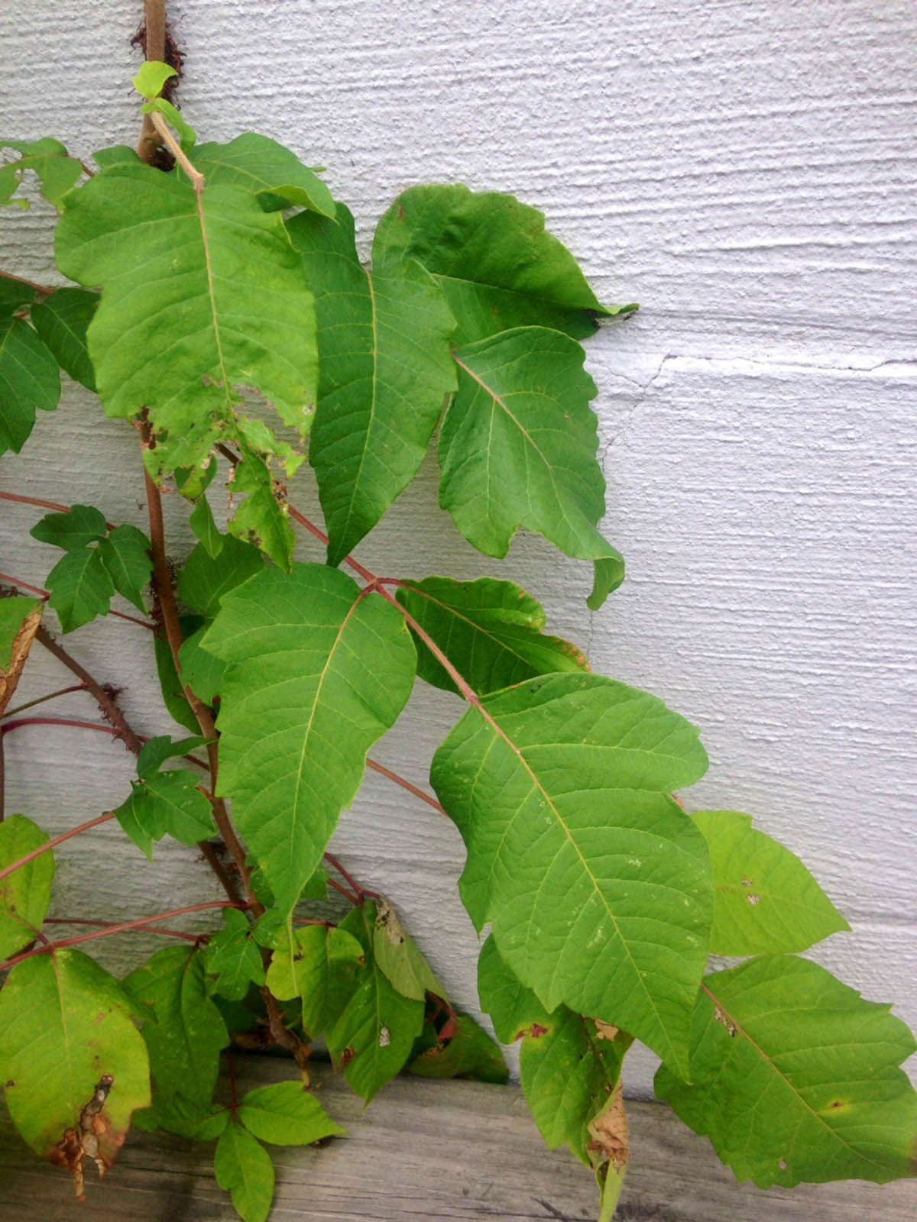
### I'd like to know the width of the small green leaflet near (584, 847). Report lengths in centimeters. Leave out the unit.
7.9

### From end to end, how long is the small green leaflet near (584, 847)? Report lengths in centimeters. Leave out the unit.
12.0

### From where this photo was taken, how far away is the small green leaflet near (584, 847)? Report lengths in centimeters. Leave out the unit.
30.8

